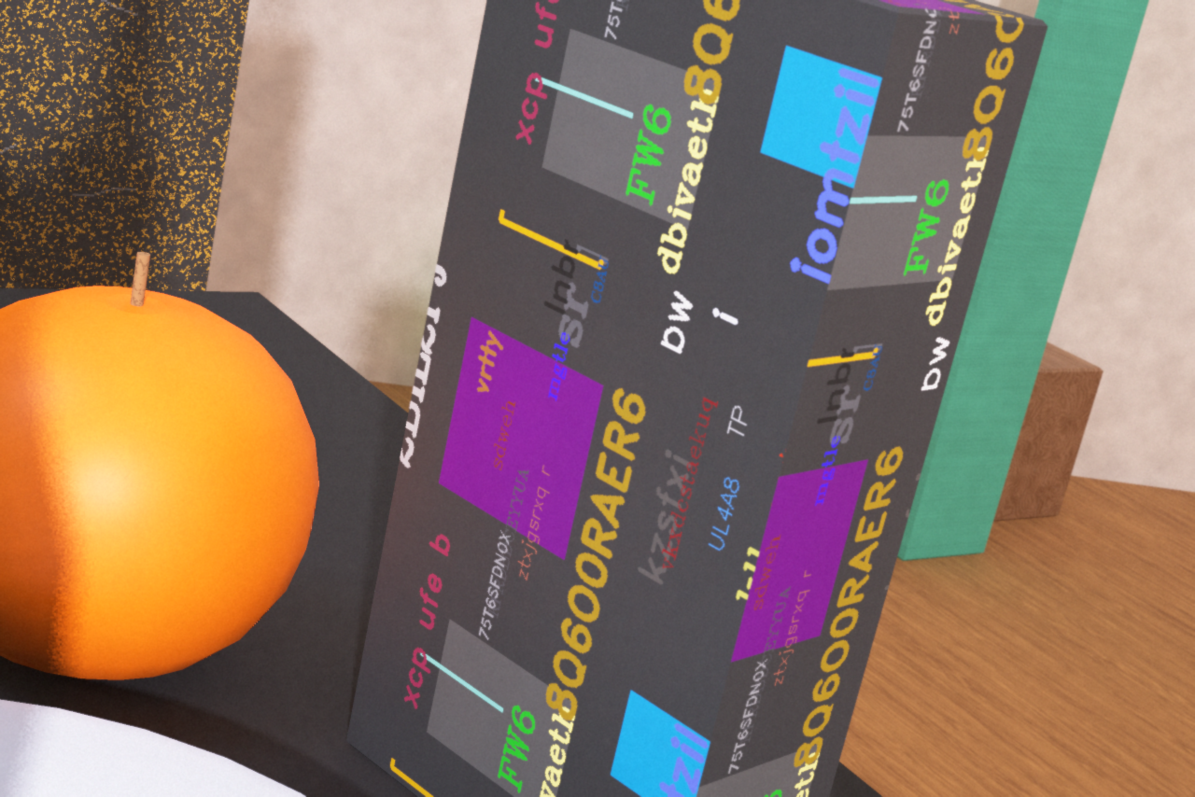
Find the distance between point [635, 247] and the camera.
Options: 31.2 cm | 6.9 cm | 14.7 cm | 3.3 cm
31.2 cm

Find the distance between point [780, 145] and the camera.
Options: 86.1 cm | 59.9 cm | 29.0 cm | 41.7 cm
29.0 cm

Find the distance between point [1002, 163] and the camera.
Options: 15.5 cm | 30.8 cm | 61.3 cm | 7.8 cm
30.8 cm

Find the distance between point [44, 301] and the camera.
Options: 76.5 cm | 159.7 cm | 17.5 cm | 36.6 cm
36.6 cm

